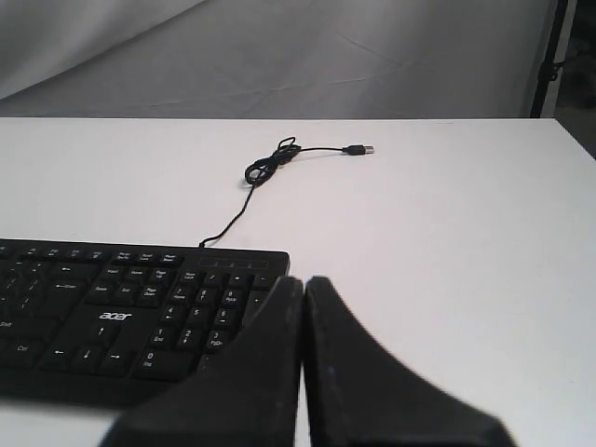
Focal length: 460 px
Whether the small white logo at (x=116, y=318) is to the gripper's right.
nope
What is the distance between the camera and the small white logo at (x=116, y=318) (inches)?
11.8
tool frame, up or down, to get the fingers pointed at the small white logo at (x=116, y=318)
down
